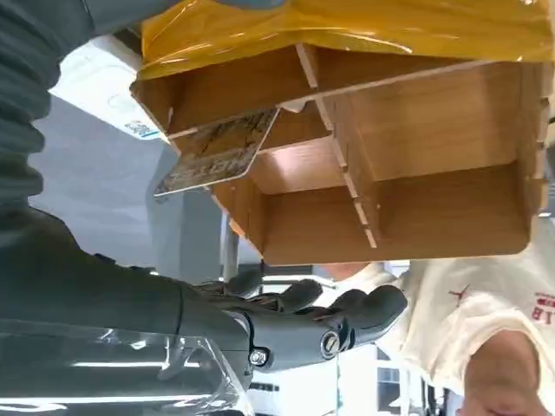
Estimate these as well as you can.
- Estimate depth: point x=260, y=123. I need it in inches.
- The distance between the lens and point x=260, y=123 is 7.2 in.
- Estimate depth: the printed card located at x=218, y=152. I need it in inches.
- The distance between the lens and the printed card located at x=218, y=152 is 7.2 in.
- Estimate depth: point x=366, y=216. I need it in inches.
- The distance between the lens and point x=366, y=216 is 9.4 in.
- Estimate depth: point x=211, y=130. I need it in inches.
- The distance between the lens and point x=211, y=130 is 8.0 in.
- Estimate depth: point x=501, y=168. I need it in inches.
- The distance between the lens and point x=501, y=168 is 9.8 in.
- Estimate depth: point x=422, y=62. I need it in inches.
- The distance between the lens and point x=422, y=62 is 6.2 in.
